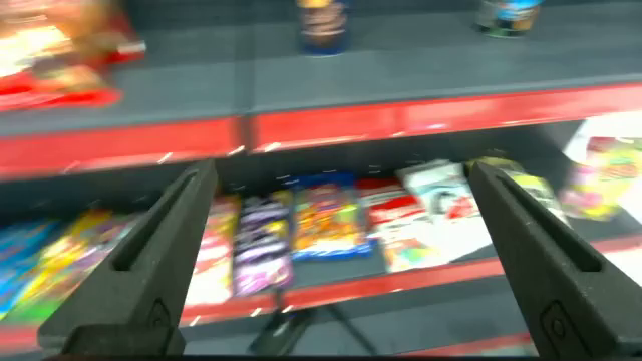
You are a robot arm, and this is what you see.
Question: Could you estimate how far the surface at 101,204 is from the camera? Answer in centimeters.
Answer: 81.2

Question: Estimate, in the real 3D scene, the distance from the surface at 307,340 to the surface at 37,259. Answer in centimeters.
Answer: 68.5

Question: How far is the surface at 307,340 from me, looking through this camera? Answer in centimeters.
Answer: 93.9

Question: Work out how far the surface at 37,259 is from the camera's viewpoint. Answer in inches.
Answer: 28.4

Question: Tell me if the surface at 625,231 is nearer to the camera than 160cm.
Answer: Yes

